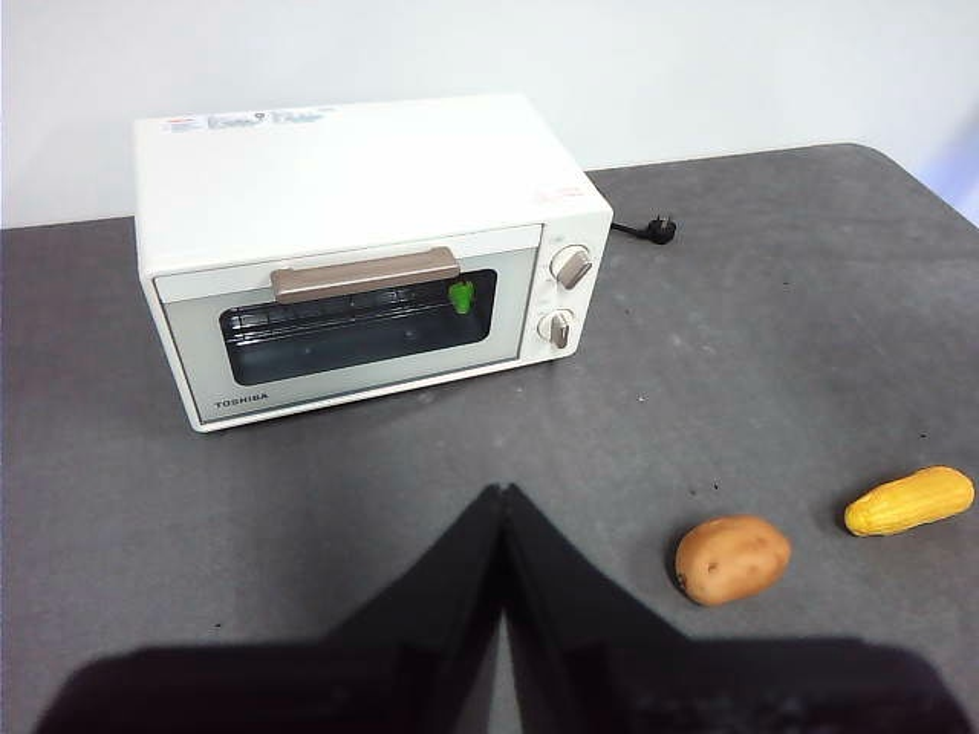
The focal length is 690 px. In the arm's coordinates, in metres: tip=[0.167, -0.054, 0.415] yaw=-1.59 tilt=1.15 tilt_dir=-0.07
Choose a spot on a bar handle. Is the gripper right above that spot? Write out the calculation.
Bar handle: pixel (308, 283)
Where the gripper would land: below the image
Error right in the image ≈ -0.115 m
Error up in the image ≈ 0.323 m
Image right, in the arm's axes = (cos(yaw), sin(yaw)) = (cos(-1.59), sin(-1.59)) = (-0.019, -1.000)
Image up, in the arm's axes = (-sin(yaw), cos(yaw)) = (1.000, -0.019)
Move = error right × image right + error up × image up = -0.115 × (-0.019, -1.000) + 0.323 × (1.000, -0.019) = (0.325, 0.109) m
Goal = tip + move = (0.167, -0.054) + (0.325, 0.109) = (0.492, 0.055) m
Distance to move = √(0.325² + 0.109²) = 0.343 m
Lined up (within 0.02 m)? 0.343 ≥ 0.02, so no
